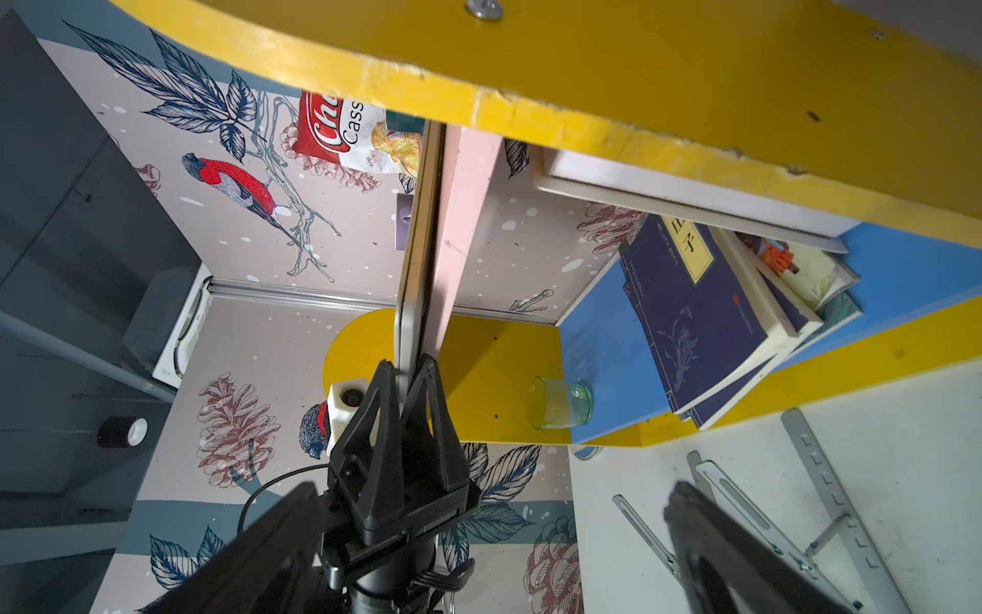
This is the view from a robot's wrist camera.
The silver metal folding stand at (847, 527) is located 42.8 centimeters from the end effector's fingertips.
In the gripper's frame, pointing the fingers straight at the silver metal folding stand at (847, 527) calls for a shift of 33.1 centimeters to the right and 23.2 centimeters down.
